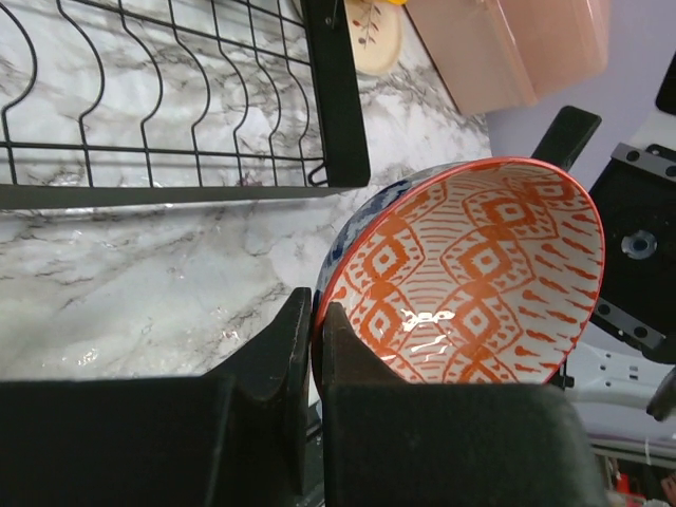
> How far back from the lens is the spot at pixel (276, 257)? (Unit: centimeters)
36.8
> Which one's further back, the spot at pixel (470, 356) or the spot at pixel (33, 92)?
spot at pixel (33, 92)
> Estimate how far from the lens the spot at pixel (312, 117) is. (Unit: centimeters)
41.8
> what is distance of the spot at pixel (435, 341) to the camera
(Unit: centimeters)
19.4
